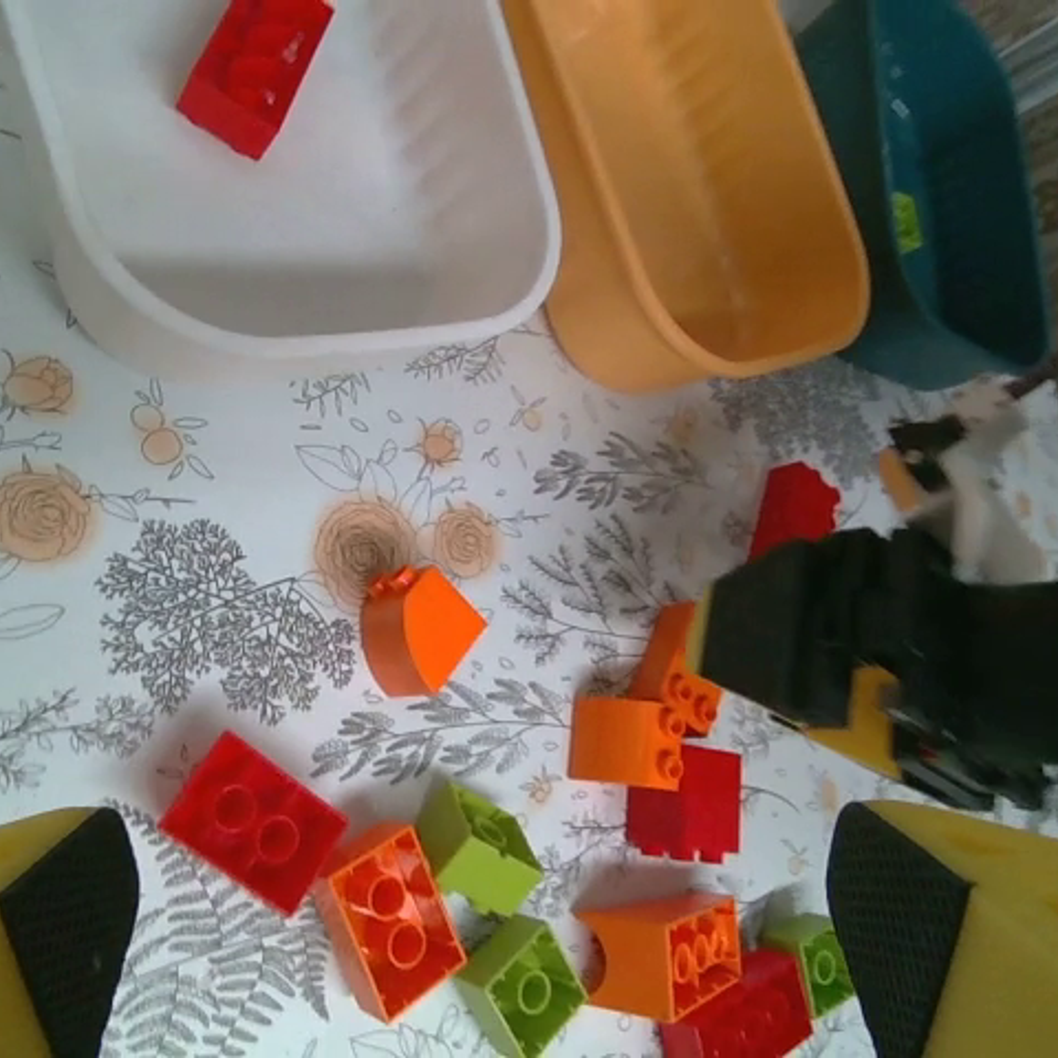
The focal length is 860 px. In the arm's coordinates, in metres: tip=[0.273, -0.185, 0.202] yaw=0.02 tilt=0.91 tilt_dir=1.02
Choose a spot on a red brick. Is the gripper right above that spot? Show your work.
Red brick: pixel (252, 821)
Going straight down, the gripper lands at: (105, 802)
Error right in the image ≈ 0.035 m
Error up in the image ≈ -0.006 m
Image right, in the arm's axes = (cos(yaw), sin(yaw)) = (cos(0.02), sin(0.02)) = (1.000, 0.020)
Image up, in the arm's axes = (-sin(yaw), cos(yaw)) = (-0.020, 1.000)
Move = error right × image right + error up × image up = 0.035 × (1.000, 0.020) + (-0.006) × (-0.020, 1.000) = (0.035, -0.005) m
New position = tip + move = (0.273, -0.185) + (0.035, -0.005) = (0.308, -0.190) m
Length of the move = √(0.035² + (-0.005)²) = 0.035 m
Lined up (within 0.02 m)? 0.035 ≥ 0.02, so no
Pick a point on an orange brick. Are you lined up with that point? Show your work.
Orange brick: pixel (391, 920)
Going straight down, the gripper lands at: (105, 802)
Error right in the image ≈ 0.082 m
Error up in the image ≈ -0.037 m
Image right, in the arm's axes = (cos(yaw), sin(yaw)) = (cos(0.02), sin(0.02)) = (1.000, 0.020)
Image up, in the arm's axes = (-sin(yaw), cos(yaw)) = (-0.020, 1.000)
Move = error right × image right + error up × image up = 0.082 × (1.000, 0.020) + (-0.037) × (-0.020, 1.000) = (0.083, -0.035) m
New position = tip + move = (0.273, -0.185) + (0.083, -0.035) = (0.356, -0.220) m
Length of the move = √(0.083² + (-0.035)²) = 0.090 m
Lined up (within 0.02 m)? 0.090 ≥ 0.02, so no
